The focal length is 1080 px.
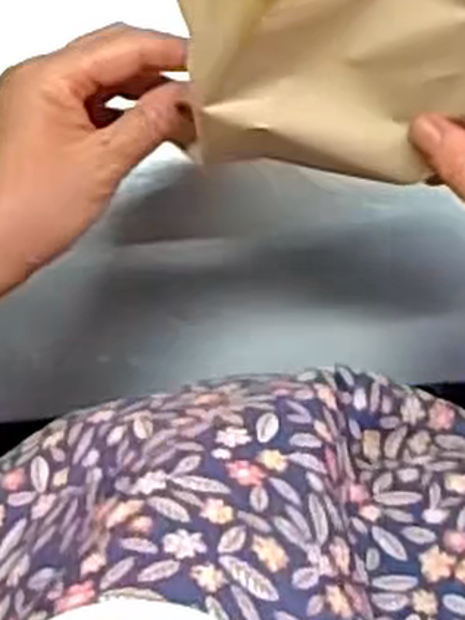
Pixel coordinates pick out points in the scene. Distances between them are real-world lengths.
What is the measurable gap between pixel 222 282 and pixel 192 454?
373 mm

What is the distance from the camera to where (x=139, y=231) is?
63.6 centimetres

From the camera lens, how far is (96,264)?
63.3 centimetres

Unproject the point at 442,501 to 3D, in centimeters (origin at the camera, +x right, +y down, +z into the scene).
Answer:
(6.5, 5.8, 34.6)

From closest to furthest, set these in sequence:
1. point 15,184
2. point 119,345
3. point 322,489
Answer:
point 322,489
point 15,184
point 119,345

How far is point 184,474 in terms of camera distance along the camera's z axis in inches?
11.19

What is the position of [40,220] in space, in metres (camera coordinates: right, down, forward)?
(-0.077, -0.036, 0.432)

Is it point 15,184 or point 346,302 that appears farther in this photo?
point 346,302

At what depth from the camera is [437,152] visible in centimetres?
41.4

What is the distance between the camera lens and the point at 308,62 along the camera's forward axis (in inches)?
15.50

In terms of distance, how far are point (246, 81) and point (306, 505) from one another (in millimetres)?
168

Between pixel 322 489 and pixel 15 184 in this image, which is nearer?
pixel 322 489

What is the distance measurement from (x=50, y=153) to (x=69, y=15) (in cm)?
21.7

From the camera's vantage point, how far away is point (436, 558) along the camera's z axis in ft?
1.071

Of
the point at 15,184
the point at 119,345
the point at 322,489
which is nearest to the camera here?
the point at 322,489

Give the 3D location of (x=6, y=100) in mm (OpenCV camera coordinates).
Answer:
(-91, -84, 428)

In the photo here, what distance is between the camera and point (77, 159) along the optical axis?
428 mm

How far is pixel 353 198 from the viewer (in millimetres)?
656

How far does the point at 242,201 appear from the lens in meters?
0.647

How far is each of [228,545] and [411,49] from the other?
212 millimetres

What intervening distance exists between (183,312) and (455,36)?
315 mm

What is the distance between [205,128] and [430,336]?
38.3 centimetres
